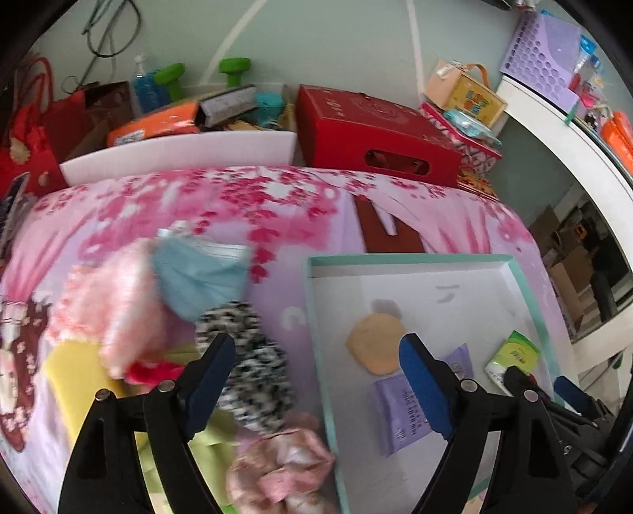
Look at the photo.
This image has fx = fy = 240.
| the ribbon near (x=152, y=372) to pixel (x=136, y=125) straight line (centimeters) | 37.0 |
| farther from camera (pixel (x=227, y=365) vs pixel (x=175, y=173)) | pixel (x=175, y=173) |
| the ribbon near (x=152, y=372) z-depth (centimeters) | 11.8 |
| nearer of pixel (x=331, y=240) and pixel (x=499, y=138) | pixel (x=331, y=240) |
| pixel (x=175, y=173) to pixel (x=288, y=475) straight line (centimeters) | 34.0 |
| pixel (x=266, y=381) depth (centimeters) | 13.0 |
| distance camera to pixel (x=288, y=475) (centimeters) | 10.0 |
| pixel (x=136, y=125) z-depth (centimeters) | 25.2 |
